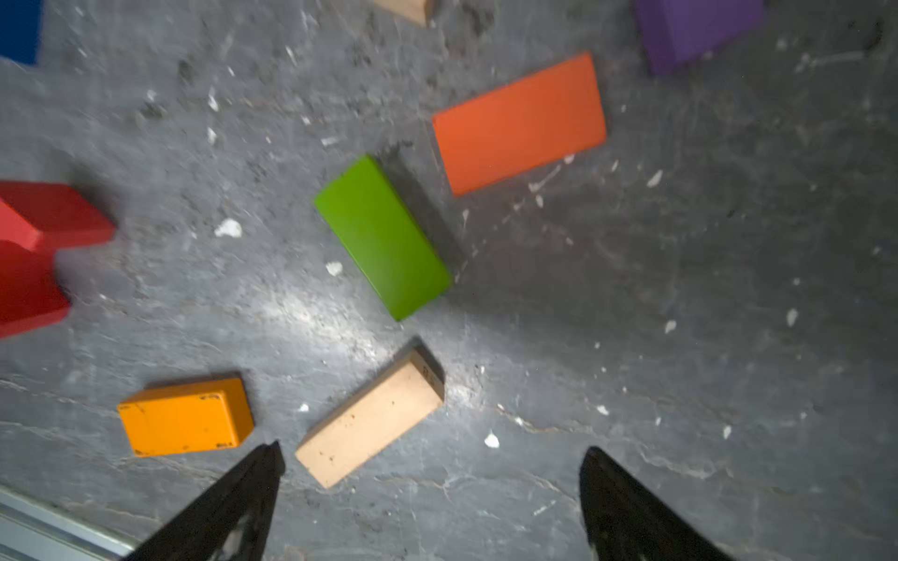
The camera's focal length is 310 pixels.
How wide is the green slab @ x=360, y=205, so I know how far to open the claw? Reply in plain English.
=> Close to 2.9 cm.
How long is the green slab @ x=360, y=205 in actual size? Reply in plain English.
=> around 5.9 cm
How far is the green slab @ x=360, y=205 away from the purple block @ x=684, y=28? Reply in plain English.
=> My estimate is 12.8 cm.
